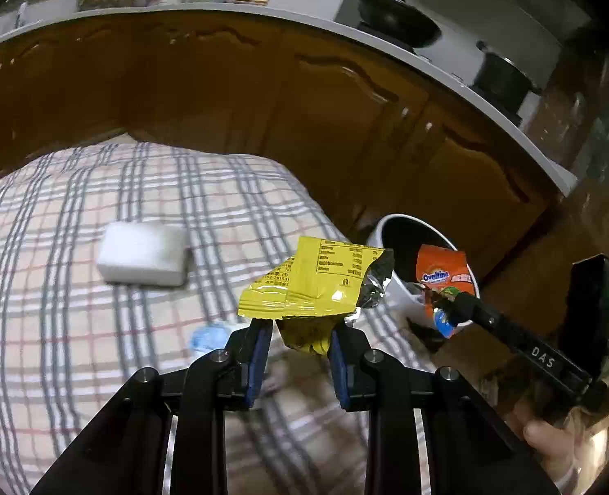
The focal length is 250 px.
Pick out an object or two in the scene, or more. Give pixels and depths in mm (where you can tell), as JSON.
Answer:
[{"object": "yellow wrapper", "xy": [308, 283], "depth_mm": 104}, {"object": "checked tablecloth", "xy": [82, 344]}]

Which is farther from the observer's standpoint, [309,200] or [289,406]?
[309,200]

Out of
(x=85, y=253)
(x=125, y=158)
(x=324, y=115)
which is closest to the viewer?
(x=85, y=253)

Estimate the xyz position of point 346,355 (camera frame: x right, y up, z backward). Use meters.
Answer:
(0.014, -0.037, -0.080)

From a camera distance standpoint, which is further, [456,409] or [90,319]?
[90,319]

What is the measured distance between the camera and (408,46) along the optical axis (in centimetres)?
57.0

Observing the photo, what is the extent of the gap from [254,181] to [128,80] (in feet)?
4.155

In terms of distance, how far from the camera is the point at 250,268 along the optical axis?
24.2cm

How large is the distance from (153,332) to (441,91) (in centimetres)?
70.8

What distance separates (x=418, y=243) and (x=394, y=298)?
0.594 feet

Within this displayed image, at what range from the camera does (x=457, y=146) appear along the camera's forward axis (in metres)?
0.525

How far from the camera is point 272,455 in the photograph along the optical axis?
0.440 feet

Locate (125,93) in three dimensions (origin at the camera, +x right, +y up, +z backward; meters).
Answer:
(-0.946, 0.828, -0.905)

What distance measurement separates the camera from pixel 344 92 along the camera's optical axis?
57.9 centimetres

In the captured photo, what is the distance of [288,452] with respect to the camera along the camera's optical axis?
13.7 centimetres

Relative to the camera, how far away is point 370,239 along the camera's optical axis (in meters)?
0.332

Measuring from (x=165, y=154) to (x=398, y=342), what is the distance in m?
0.464

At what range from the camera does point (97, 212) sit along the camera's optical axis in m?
0.208
